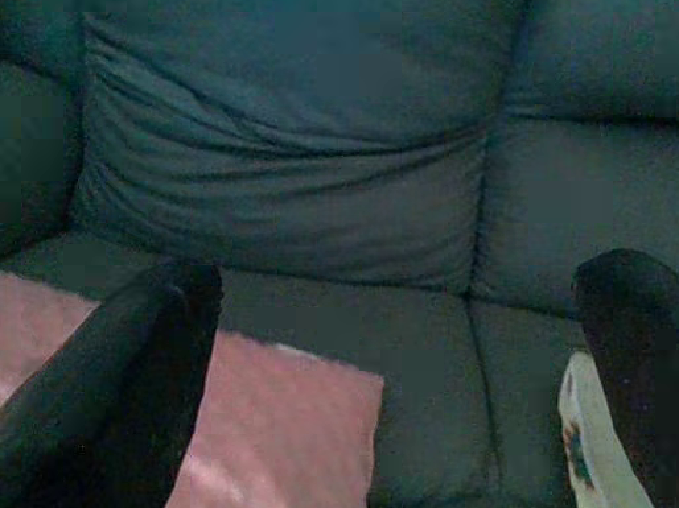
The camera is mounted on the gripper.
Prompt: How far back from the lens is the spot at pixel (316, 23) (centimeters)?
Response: 53.3 centimeters.

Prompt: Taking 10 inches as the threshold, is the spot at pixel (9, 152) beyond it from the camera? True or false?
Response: True.

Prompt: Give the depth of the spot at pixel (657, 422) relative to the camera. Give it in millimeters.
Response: 74 millimeters.

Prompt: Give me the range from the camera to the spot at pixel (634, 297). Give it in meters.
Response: 0.080 meters.

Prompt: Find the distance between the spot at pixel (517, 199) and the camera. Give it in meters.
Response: 0.607 meters.

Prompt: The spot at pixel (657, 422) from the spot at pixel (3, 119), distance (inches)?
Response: 26.7 inches.

